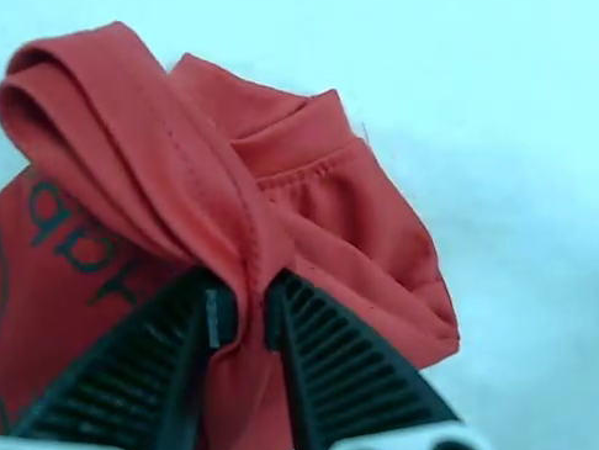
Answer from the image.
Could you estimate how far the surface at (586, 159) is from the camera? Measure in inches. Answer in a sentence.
As far as I can tell, the surface at (586, 159) is 7.2in from the camera.
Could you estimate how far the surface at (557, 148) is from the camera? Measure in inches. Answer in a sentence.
As far as I can tell, the surface at (557, 148) is 7.2in from the camera.
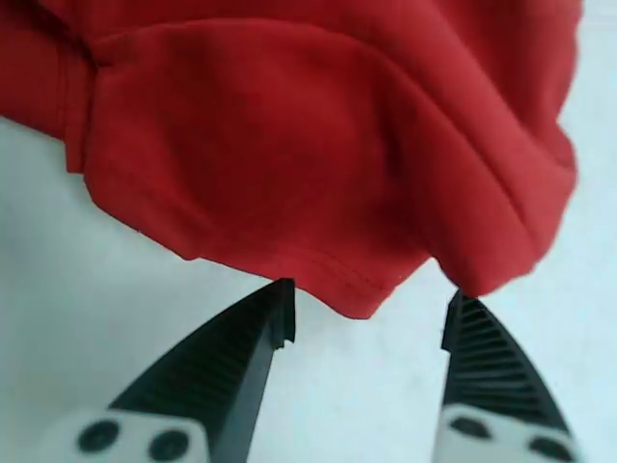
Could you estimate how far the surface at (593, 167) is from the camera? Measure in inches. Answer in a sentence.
As far as I can tell, the surface at (593, 167) is 5.6in from the camera.
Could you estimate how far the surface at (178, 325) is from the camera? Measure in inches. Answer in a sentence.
As far as I can tell, the surface at (178, 325) is 6.5in from the camera.
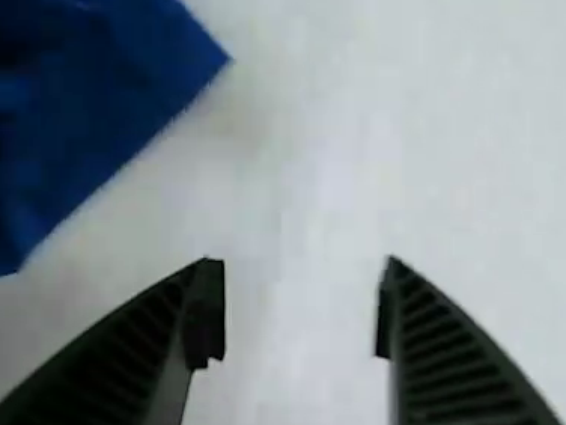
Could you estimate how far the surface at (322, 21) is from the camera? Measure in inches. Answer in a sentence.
As far as I can tell, the surface at (322, 21) is 6.0in from the camera.
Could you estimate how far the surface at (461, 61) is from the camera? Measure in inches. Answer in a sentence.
As far as I can tell, the surface at (461, 61) is 6.0in from the camera.
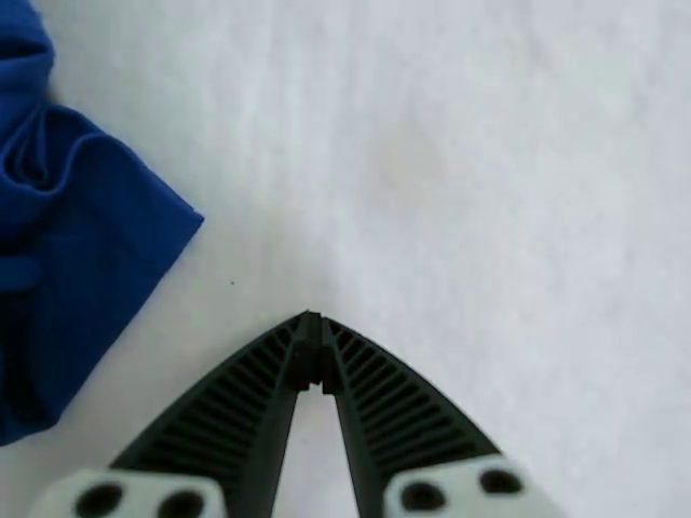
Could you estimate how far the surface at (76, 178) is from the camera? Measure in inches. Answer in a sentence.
As far as I can tell, the surface at (76, 178) is 4.8in from the camera.
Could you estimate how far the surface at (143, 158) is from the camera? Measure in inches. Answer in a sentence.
As far as I can tell, the surface at (143, 158) is 5.0in from the camera.
